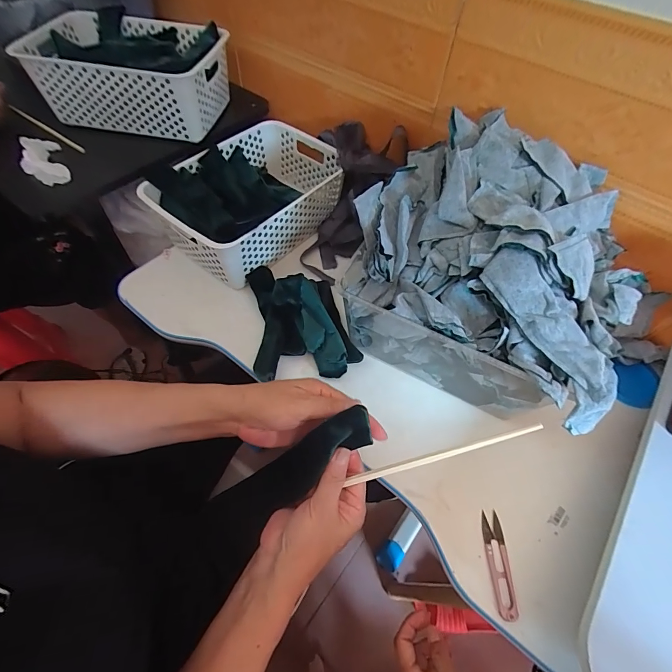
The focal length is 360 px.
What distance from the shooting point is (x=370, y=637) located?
0.868 meters

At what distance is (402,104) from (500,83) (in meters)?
0.159

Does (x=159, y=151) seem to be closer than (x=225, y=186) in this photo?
No

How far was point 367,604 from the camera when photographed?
0.909 metres

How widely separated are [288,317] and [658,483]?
0.497 metres

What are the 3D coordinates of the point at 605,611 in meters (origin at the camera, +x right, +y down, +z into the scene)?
(0.245, 0.250, 0.329)

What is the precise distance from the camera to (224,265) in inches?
22.05

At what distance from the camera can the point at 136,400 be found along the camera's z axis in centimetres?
35.8

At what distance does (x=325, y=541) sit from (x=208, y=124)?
73.6 centimetres

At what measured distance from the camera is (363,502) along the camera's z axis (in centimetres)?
33.1

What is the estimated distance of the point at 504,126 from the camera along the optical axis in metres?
0.475

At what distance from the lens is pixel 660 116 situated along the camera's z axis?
40.7 centimetres

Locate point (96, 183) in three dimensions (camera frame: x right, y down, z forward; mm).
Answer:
(-415, -265, 628)

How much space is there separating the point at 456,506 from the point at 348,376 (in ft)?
0.719

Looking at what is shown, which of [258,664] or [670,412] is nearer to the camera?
[258,664]

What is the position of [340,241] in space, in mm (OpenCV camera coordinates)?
(7, -171, 659)

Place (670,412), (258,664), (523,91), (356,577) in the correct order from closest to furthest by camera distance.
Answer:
(258,664) < (670,412) < (523,91) < (356,577)

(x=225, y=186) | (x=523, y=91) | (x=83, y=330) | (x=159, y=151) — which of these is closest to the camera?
(x=523, y=91)

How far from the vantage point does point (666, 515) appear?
0.384 m

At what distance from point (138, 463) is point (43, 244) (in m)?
0.638

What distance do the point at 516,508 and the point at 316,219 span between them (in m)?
0.533

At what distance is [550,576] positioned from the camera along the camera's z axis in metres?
0.401

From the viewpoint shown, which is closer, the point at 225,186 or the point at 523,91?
the point at 523,91
